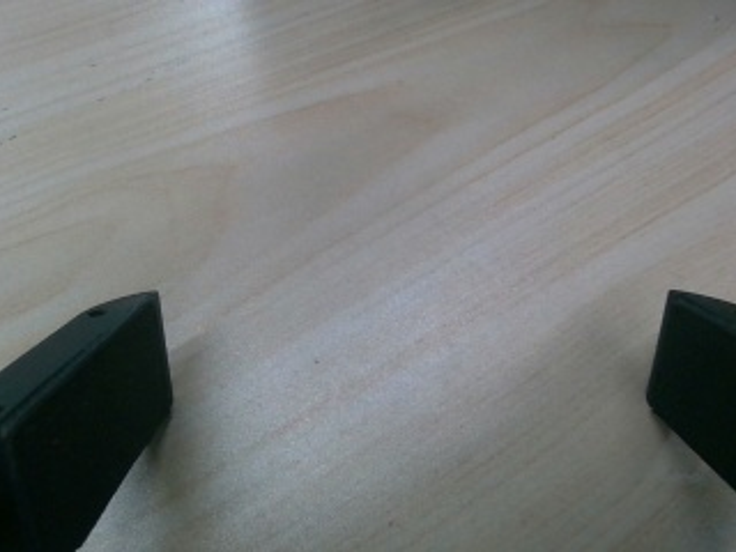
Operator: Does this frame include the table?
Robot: yes
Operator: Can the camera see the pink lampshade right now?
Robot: no
